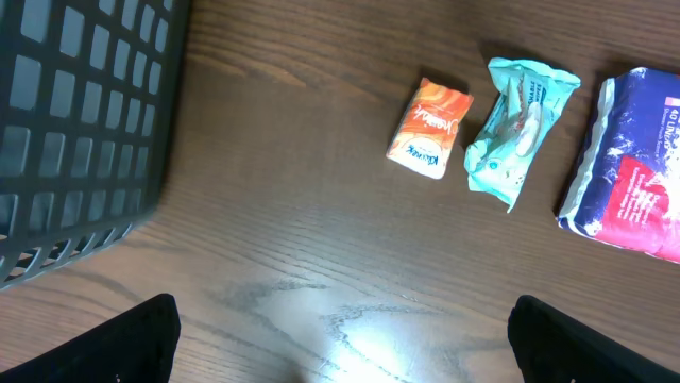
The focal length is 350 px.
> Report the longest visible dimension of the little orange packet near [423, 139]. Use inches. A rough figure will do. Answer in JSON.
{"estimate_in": 3}
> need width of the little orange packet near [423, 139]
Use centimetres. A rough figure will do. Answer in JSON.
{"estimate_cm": 4}
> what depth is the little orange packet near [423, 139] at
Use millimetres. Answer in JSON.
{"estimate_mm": 285}
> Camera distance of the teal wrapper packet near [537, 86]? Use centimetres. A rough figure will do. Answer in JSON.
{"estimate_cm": 27}
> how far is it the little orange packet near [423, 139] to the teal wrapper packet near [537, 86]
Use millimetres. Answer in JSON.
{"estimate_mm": 97}
